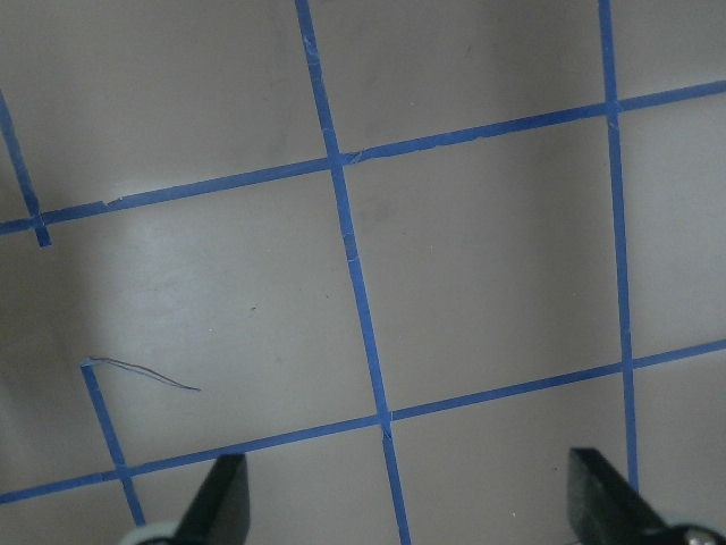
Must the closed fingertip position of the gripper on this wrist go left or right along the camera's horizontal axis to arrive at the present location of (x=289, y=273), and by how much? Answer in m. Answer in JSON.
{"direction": "left", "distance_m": 0.077}

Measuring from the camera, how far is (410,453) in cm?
51.2

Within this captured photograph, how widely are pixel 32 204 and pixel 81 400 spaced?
175 mm

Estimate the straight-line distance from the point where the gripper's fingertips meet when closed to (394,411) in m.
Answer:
0.347

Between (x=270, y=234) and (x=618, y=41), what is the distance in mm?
330

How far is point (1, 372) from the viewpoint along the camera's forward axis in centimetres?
45.7

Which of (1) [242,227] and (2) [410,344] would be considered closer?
(1) [242,227]

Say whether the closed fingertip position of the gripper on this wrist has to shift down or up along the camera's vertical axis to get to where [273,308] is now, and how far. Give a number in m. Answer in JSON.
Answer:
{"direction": "up", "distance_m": 0.026}

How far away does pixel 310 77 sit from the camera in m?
0.420

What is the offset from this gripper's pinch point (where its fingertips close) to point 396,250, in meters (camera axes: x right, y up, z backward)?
(0.015, 0.077, -0.301)

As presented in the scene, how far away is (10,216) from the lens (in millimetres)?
425

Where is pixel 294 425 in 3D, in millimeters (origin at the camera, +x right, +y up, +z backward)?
(-66, -143, -494)

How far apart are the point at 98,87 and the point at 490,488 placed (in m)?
0.505

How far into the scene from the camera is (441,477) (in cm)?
52.2

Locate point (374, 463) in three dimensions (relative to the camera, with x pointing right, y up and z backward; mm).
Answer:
(9, -185, -511)

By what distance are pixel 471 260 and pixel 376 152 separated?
127mm

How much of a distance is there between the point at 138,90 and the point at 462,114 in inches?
10.17

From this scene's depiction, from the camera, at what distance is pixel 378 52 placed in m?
0.420

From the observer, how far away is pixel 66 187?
0.424 meters

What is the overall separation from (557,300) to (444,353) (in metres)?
0.115

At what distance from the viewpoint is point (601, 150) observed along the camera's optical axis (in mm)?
455

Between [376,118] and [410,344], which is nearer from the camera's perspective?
[376,118]

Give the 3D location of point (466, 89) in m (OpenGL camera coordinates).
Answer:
(0.083, 0.150, -0.432)

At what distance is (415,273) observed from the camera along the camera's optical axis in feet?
1.533
